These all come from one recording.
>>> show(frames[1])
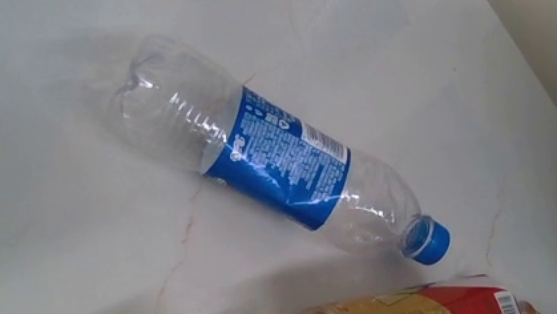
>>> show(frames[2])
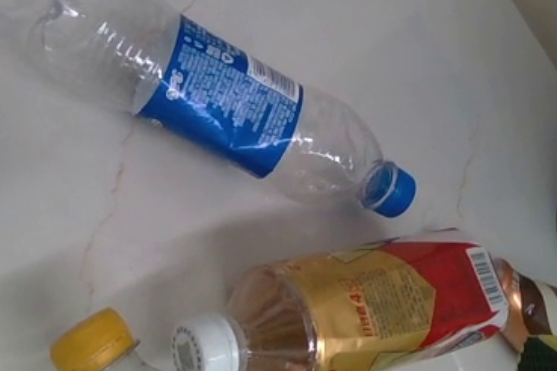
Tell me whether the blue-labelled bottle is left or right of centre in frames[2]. Left
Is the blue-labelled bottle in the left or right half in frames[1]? Left
